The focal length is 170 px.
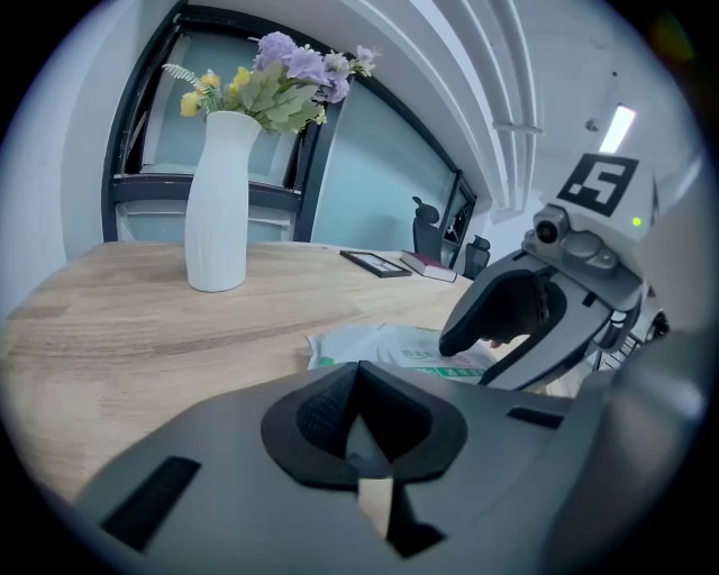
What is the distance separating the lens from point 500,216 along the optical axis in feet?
8.71

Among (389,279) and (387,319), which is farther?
(389,279)

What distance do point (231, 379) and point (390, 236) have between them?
146.7 centimetres

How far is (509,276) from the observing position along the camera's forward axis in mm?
111

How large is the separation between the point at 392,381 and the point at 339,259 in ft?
1.48

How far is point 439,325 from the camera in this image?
0.923 ft

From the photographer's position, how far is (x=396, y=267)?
55.6 centimetres

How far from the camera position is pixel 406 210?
143.2 cm

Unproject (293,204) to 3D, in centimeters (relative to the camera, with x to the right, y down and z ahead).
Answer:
(-31.7, -38.9, 76.3)

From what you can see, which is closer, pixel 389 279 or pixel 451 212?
pixel 389 279

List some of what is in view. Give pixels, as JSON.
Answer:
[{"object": "pack", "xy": [382, 344]}]

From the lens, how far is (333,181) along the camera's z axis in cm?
90.3

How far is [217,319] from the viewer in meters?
0.16

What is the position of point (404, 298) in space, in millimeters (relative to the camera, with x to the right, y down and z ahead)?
(101, 32, 357)

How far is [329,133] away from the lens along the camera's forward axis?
0.66 meters

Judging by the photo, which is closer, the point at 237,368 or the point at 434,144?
the point at 237,368

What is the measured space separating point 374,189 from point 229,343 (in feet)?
4.09

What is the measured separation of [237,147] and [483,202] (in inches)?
125.53
